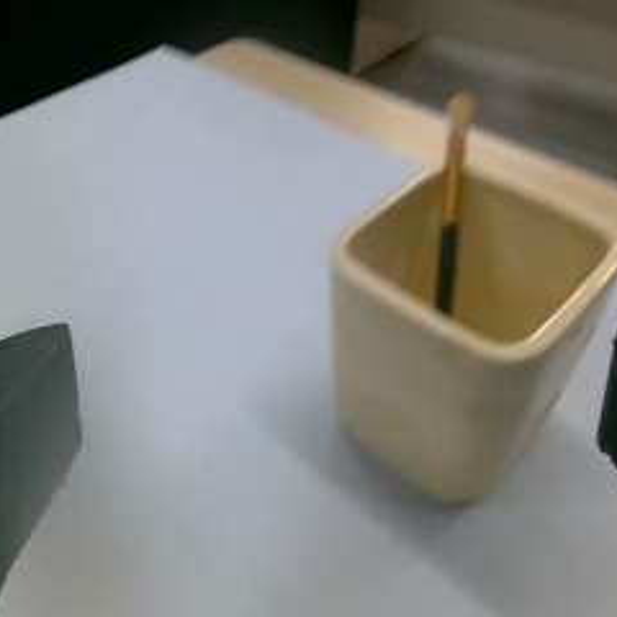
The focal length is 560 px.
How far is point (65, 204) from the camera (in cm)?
41.7
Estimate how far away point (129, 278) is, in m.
0.358
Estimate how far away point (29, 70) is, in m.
0.962
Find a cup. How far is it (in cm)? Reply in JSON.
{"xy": [453, 379], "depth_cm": 18.0}
